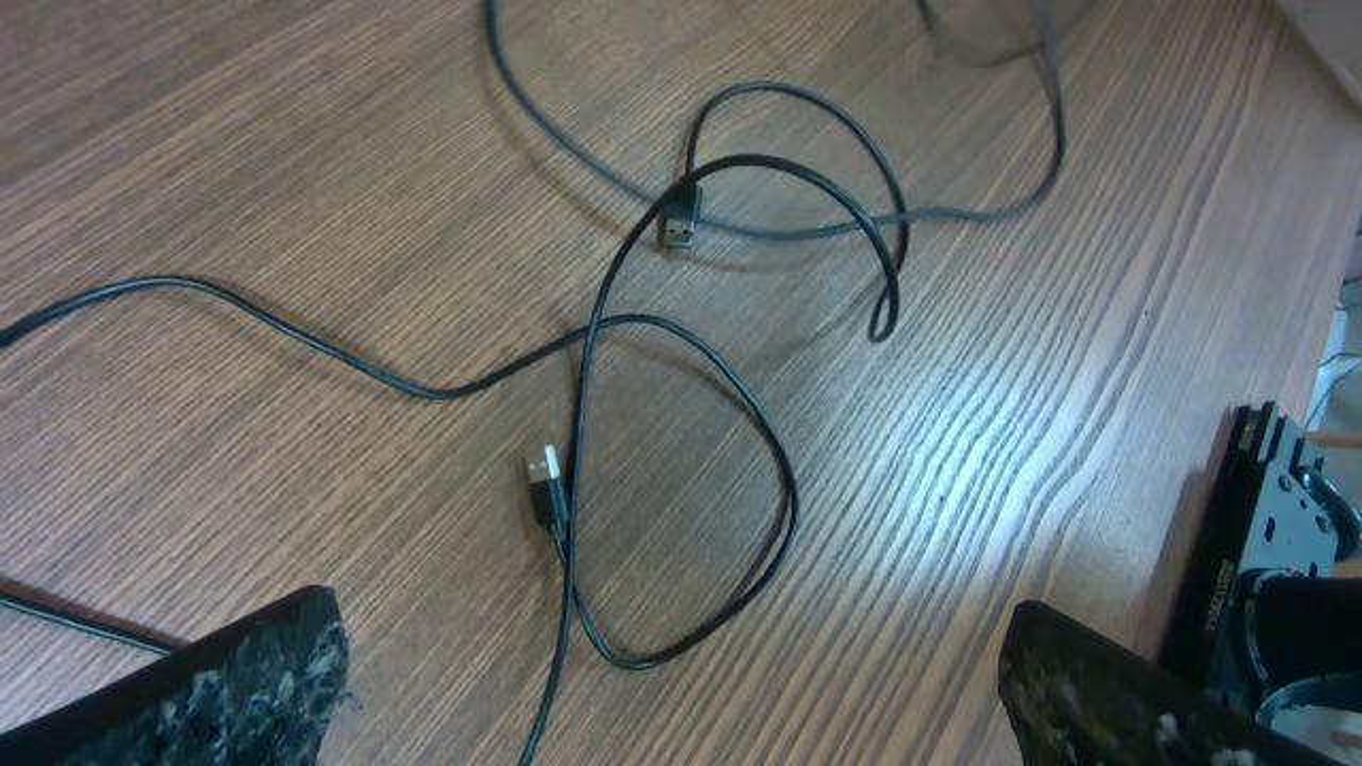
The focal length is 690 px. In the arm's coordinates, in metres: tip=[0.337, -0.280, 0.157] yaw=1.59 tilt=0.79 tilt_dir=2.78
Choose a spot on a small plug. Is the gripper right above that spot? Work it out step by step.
Small plug: pixel (684, 209)
Where the gripper would land: (514, 593)
Error right in the image: about 0.062 m
Error up in the image: about 0.165 m
Image right, in the arm's axes = (cos(yaw), sin(yaw)) = (cos(1.59), sin(1.59)) = (-0.019, 1.000)
Image up, in the arm's axes = (-sin(yaw), cos(yaw)) = (-1.000, -0.019)
Move = error right * image right + error up * image up = 0.062 * (-0.019, 1.000) + 0.165 * (-1.000, -0.019) = (-0.166, 0.059) m
Target = tip + move = (0.337, -0.280) + (-0.166, 0.059) = (0.171, -0.221) m
Distance to move = sqrt((-0.166)^2 + 0.059^2) = 0.176 m
Lined up (within 0.02 m)? 0.176 >= 0.02, so no
